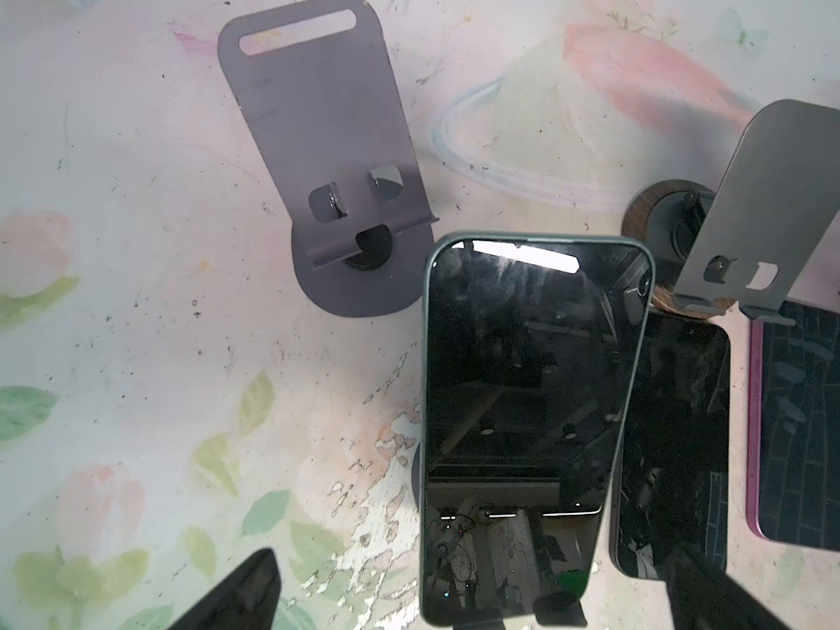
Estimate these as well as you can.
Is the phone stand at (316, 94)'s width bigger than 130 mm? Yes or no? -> No.
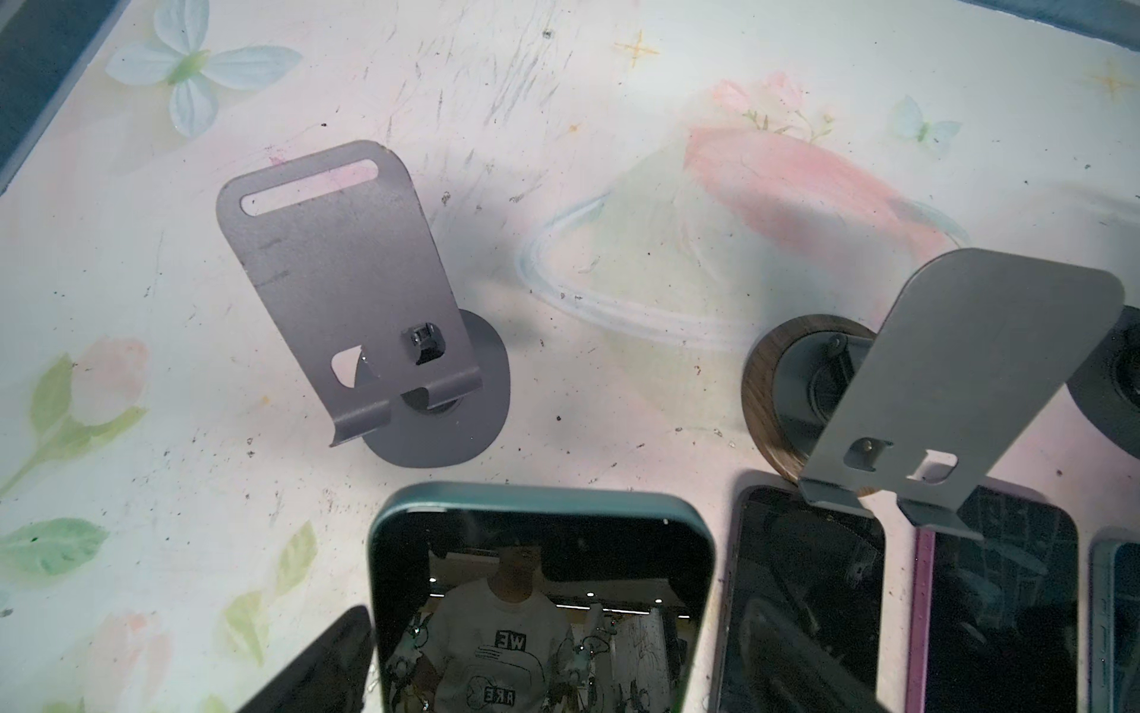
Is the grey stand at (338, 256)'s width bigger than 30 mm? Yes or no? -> Yes.
